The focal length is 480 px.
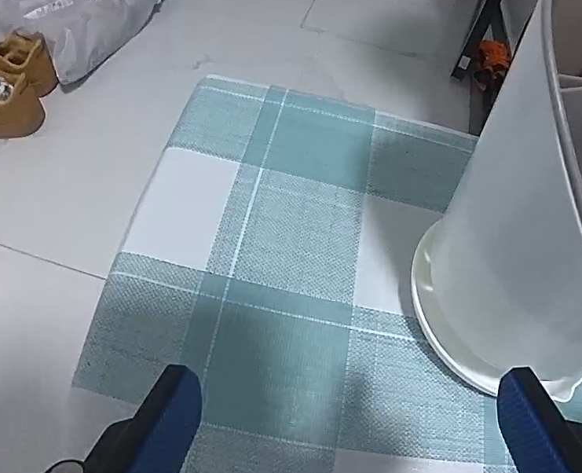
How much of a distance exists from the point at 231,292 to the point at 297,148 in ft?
0.343

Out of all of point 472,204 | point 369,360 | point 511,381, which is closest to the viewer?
point 511,381

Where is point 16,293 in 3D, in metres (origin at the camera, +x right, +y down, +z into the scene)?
(-0.417, 0.080, 0.643)

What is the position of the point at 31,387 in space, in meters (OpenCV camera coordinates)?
(-0.360, 0.199, 0.572)

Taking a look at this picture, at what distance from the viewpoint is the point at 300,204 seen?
0.865 feet

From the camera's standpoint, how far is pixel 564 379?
19.0 cm

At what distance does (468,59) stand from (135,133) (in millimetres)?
760

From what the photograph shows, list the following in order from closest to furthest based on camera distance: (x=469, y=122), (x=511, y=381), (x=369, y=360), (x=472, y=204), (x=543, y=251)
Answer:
1. (x=511, y=381)
2. (x=543, y=251)
3. (x=472, y=204)
4. (x=369, y=360)
5. (x=469, y=122)

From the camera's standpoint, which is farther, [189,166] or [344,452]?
[189,166]

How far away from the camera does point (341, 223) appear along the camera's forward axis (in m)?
0.260

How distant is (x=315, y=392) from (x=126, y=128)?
769 mm

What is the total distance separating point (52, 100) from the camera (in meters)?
0.871

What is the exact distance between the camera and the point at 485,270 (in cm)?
16.8

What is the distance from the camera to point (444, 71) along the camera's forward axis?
3.619ft

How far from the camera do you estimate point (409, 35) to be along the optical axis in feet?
3.870

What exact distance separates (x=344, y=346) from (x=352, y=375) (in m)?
0.014

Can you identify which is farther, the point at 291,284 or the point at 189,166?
the point at 189,166

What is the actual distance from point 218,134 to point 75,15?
0.795m

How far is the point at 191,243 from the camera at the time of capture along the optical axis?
239mm

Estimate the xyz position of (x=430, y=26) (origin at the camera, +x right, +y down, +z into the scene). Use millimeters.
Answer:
(380, -598, 1236)

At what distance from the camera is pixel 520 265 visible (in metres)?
0.150

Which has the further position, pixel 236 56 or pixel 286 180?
pixel 236 56

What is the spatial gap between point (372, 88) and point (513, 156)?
92.9cm
